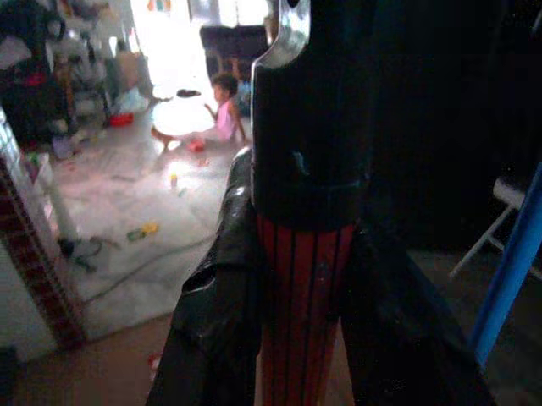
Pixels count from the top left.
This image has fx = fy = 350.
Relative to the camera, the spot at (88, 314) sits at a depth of 117.9 centimeters.
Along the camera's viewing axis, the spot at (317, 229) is 6.4 centimeters out.
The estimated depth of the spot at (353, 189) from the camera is 6.2 centimeters.
